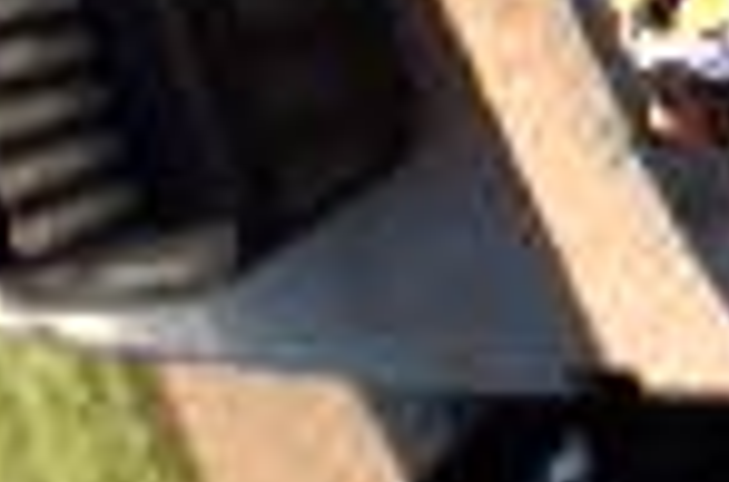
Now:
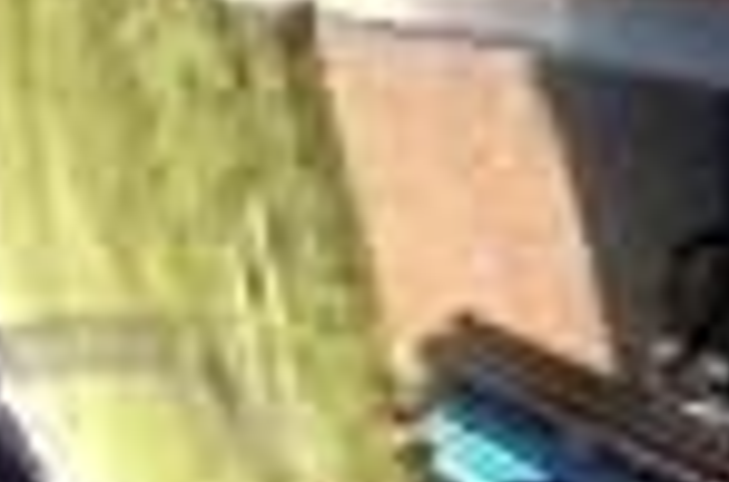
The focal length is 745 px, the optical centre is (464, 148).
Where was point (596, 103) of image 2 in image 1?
[404, 382]
